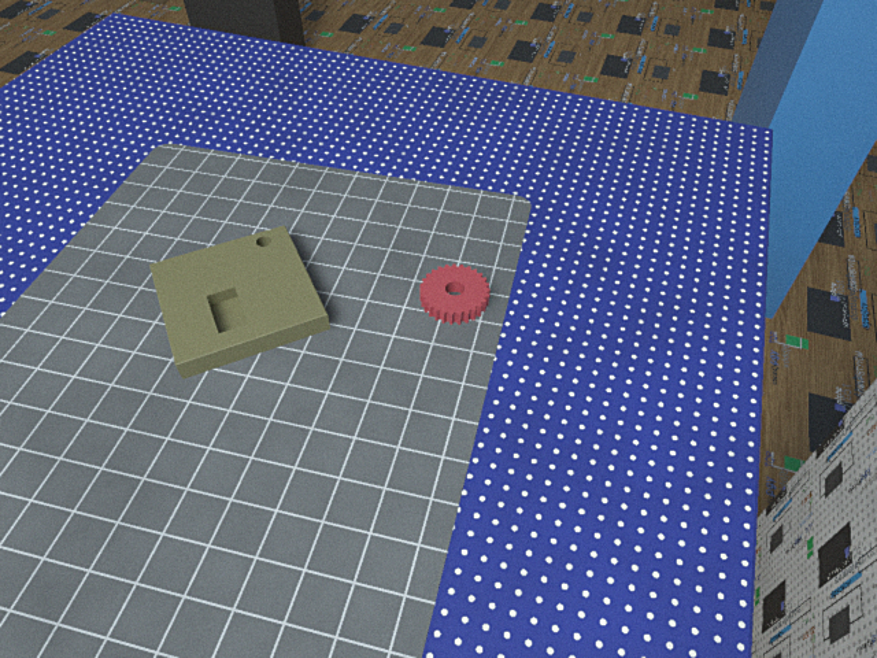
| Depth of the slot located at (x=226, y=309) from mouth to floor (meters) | 0.008 |
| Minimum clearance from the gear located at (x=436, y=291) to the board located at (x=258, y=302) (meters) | 0.057 |
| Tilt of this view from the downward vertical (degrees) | 40 |
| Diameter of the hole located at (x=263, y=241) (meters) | 0.010 |
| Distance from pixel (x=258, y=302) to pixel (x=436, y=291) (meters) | 0.107 |
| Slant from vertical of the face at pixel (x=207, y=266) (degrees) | 90 |
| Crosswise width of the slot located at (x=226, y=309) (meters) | 0.017 |
